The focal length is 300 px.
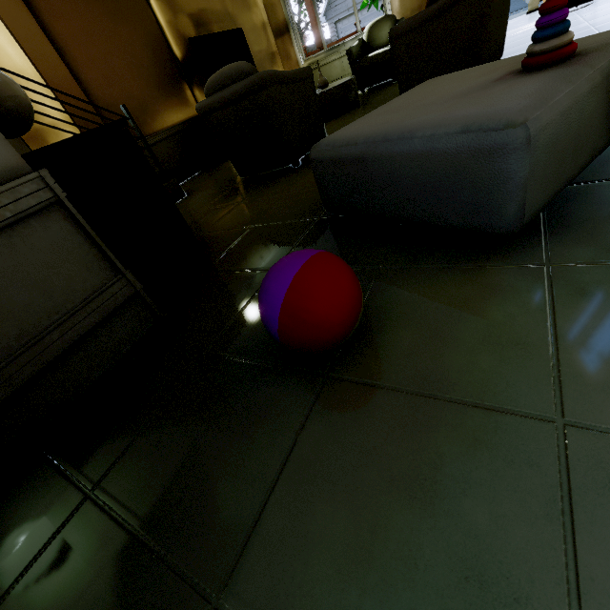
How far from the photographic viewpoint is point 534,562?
0.45 metres

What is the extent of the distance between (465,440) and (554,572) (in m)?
0.20

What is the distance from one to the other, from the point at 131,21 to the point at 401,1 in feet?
14.3

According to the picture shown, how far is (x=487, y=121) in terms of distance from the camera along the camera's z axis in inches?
32.5

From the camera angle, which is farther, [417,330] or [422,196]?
[422,196]

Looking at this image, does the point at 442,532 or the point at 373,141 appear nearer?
the point at 442,532

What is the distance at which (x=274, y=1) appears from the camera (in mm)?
5965

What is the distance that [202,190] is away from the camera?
363cm

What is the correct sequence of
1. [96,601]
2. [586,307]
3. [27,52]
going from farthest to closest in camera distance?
[27,52] > [586,307] > [96,601]

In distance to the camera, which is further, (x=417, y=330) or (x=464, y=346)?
(x=417, y=330)

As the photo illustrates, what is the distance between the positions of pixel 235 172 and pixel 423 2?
4.66 metres

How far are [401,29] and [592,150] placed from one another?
8.62ft

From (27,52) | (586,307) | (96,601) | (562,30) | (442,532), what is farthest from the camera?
(27,52)

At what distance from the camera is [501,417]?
2.00 feet

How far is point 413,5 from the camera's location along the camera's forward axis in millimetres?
5168

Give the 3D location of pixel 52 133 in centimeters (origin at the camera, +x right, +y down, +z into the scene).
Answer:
(-282, -191, 341)

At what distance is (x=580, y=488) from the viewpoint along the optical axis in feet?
1.61

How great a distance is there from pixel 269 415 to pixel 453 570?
48cm

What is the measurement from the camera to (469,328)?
0.80 meters

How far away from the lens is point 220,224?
7.54 feet

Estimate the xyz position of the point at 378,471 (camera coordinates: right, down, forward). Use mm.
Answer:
(148, 334, 612)

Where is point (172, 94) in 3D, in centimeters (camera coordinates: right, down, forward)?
(-198, -315, 457)

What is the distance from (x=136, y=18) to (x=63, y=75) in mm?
1511
